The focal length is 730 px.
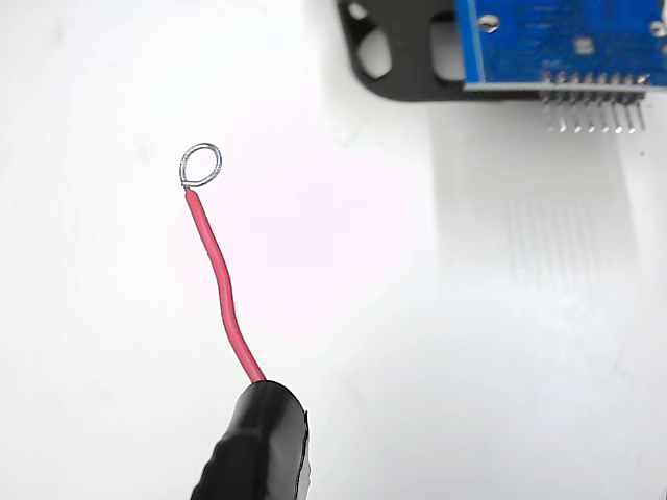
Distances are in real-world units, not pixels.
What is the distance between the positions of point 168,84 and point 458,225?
0.179m

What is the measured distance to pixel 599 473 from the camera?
25.5cm

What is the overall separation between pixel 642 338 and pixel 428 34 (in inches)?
6.25

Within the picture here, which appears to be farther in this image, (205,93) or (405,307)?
(205,93)

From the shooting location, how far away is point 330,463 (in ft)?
0.904

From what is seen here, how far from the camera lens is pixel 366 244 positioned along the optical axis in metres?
0.315

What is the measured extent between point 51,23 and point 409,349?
32.5 cm

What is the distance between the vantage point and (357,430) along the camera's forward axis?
0.918 feet

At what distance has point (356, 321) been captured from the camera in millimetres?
300

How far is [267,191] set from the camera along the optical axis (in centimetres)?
33.5

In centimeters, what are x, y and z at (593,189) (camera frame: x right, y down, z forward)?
(10.9, -2.9, 30.9)

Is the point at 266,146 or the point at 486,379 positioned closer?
the point at 486,379

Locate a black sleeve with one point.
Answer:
(254, 442)

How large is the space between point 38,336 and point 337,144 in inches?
6.94

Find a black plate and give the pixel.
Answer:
(390, 61)

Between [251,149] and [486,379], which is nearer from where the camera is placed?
[486,379]

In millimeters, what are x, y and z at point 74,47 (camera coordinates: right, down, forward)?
(-176, -130, 403)

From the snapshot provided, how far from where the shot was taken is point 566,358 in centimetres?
27.8

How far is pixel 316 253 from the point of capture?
0.317 meters
